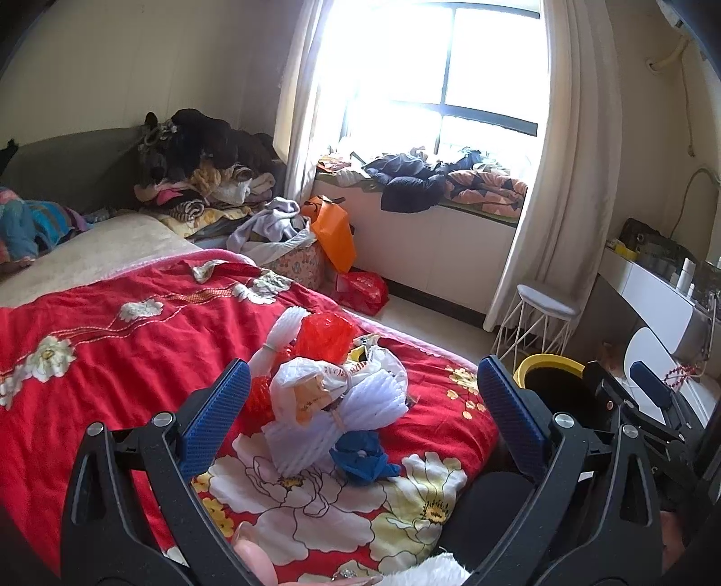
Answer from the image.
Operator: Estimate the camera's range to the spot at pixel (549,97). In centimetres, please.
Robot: 83.0 cm
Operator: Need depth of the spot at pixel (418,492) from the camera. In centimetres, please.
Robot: 22.6 cm
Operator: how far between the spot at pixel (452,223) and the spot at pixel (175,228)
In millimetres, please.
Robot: 1580 mm
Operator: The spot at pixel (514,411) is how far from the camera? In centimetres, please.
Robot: 7.8 cm
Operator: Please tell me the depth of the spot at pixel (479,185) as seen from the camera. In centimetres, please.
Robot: 137.0 cm
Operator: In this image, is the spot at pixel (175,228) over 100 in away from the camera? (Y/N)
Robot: N
